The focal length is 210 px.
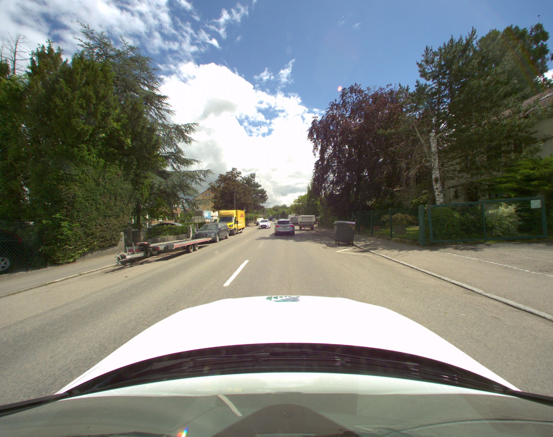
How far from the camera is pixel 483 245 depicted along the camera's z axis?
24.9 feet

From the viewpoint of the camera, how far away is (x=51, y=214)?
7.98 metres

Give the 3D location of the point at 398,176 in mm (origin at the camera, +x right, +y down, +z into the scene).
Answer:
(8757, -2963, 15371)

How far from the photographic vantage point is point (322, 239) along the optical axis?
1461cm

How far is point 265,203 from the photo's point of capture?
166ft

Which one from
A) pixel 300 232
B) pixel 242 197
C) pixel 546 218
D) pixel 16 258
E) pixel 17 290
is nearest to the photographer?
pixel 17 290

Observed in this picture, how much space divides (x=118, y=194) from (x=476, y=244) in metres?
15.9

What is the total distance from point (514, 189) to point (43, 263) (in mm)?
20190

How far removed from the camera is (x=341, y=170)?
59.1 ft

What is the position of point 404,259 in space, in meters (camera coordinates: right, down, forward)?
(4.26, 1.42, 7.08)

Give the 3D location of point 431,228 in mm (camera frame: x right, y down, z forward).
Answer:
(6439, 460, 8788)

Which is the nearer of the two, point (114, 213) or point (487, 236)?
point (487, 236)

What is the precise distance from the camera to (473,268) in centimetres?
542

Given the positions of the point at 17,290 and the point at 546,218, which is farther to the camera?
the point at 546,218

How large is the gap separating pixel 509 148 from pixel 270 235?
656 inches

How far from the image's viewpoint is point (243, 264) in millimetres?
7004

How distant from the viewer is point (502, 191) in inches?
376

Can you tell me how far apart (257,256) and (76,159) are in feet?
26.9

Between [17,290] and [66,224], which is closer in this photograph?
[17,290]

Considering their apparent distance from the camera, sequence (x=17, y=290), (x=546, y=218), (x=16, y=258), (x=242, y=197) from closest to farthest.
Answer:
(x=17, y=290) < (x=16, y=258) < (x=546, y=218) < (x=242, y=197)

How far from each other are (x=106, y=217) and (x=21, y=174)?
9.90ft

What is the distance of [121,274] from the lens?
6.57m

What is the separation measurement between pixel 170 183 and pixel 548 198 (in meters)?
19.1
